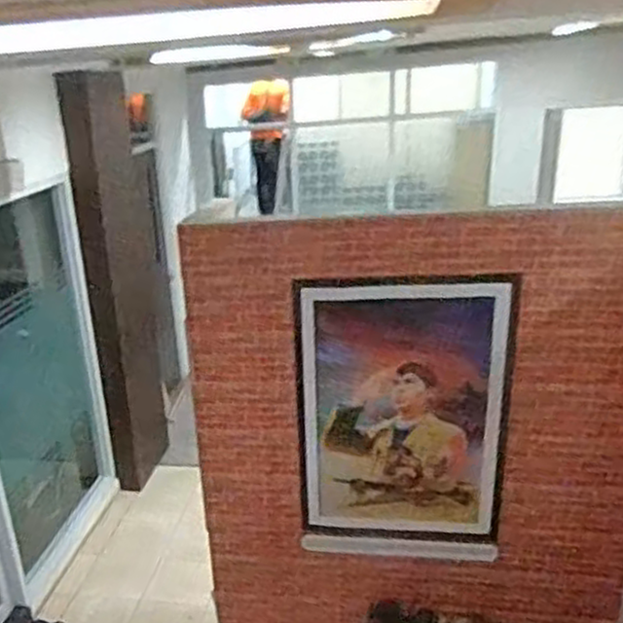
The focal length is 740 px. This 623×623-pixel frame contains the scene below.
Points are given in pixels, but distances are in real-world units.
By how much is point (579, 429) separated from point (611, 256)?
0.639 metres

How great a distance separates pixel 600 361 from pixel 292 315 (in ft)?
3.576

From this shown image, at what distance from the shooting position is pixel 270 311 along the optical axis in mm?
2874

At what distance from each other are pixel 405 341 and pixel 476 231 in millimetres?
460

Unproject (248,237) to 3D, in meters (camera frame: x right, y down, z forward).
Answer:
(-0.234, -0.268, 2.774)

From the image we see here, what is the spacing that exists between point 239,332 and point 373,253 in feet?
1.909

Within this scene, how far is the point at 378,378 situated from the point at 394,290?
34.1 centimetres

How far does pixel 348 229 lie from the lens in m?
2.771

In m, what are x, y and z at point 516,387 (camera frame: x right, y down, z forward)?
(0.745, 0.287, 2.805)

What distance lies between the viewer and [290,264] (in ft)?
9.243

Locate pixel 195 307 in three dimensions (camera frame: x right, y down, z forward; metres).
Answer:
(-0.447, -0.018, 2.845)

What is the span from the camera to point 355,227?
2.781 m

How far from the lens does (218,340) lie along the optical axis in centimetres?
289.7

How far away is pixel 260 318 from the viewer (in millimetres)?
2884

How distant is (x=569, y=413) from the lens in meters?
2.783

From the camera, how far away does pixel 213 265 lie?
109.75 inches

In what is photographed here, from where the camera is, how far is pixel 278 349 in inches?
115.50

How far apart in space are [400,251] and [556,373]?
701mm
